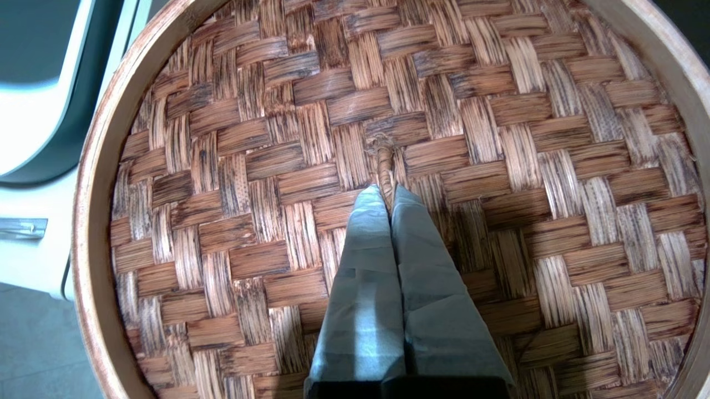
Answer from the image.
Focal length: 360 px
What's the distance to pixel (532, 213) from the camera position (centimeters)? 15.3 cm.
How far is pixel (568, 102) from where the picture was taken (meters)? 0.160 m.
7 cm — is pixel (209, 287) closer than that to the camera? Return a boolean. False
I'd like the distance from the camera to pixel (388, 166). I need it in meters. 0.169 m.
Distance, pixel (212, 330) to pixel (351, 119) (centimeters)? 12.3 cm.
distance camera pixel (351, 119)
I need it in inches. 6.9 in.
